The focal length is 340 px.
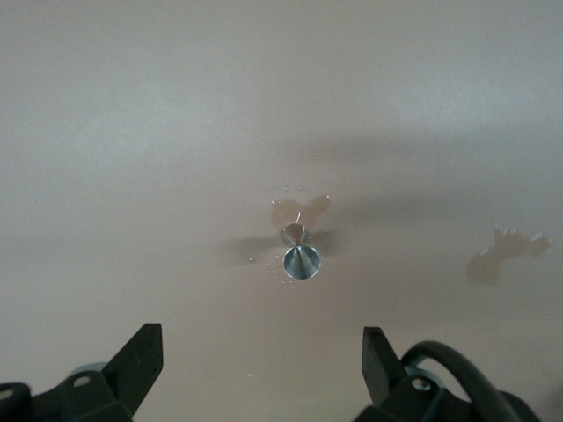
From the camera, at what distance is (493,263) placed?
1.902 feet

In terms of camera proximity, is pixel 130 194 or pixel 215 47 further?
pixel 130 194

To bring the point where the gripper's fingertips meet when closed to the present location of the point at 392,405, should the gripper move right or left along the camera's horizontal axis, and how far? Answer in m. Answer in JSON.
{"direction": "right", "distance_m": 0.041}

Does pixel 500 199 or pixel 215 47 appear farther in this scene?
pixel 500 199

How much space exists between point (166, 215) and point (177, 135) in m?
0.125

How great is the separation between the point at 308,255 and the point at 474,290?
34.4cm

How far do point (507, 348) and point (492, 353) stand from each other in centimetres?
2.9

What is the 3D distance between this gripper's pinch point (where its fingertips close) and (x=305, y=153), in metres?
0.392

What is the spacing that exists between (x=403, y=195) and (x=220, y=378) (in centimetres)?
44.8

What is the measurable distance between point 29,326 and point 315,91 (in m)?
0.601

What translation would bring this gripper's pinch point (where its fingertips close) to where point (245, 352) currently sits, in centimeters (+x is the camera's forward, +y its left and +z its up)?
(43.1, 5.7, -17.8)

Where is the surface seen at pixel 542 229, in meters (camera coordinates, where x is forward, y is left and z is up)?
(0.570, -0.436, -0.026)

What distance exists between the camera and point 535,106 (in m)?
0.523

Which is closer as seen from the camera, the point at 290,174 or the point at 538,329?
the point at 290,174

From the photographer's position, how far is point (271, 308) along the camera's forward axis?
578 mm

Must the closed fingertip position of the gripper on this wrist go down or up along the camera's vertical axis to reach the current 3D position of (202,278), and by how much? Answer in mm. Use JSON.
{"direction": "down", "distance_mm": 42}

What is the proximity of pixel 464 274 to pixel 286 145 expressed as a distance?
1.232 feet

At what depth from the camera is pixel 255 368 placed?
604 mm

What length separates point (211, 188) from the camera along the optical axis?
52.6 cm

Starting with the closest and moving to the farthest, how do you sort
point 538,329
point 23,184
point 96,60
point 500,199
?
point 96,60, point 23,184, point 500,199, point 538,329

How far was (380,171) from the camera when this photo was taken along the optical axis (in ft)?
1.752

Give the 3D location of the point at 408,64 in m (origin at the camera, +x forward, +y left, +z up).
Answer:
(0.499, -0.183, 0.221)

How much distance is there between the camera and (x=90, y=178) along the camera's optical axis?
0.513 metres

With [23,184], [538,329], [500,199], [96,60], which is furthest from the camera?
[538,329]

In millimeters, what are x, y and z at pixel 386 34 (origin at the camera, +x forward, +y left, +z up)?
(488, -148, 260)

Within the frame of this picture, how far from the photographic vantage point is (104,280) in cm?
55.2

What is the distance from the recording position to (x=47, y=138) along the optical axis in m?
0.497
